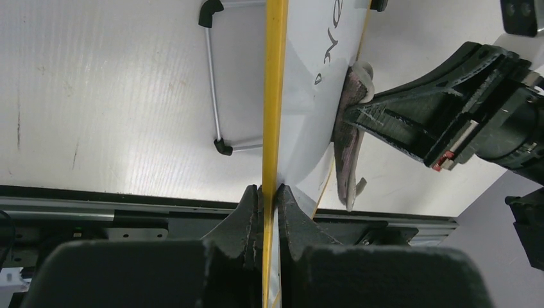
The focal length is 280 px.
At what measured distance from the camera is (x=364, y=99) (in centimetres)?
23.4

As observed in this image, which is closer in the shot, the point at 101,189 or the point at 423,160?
the point at 423,160

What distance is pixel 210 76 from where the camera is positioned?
25.7 centimetres

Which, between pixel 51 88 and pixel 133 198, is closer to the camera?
pixel 51 88

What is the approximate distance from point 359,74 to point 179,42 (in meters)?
0.152

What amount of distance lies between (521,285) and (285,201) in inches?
32.65

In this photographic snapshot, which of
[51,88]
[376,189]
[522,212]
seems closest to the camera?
[51,88]

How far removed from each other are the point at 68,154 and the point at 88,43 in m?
0.109

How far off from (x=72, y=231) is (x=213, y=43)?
256mm

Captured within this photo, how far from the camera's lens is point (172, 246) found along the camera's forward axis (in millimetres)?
34

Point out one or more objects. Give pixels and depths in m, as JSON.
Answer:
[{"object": "yellow strip", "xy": [274, 95], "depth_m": 0.092}]

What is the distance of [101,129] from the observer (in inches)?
9.97

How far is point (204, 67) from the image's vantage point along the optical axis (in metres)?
0.251

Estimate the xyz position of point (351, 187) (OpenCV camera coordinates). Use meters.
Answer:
(0.073, 0.030, 0.271)

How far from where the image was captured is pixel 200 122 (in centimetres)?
28.5

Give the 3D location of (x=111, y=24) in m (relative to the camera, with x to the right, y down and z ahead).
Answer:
(-0.123, -0.098, 0.206)

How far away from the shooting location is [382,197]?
1.713 feet

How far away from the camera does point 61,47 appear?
20.4cm
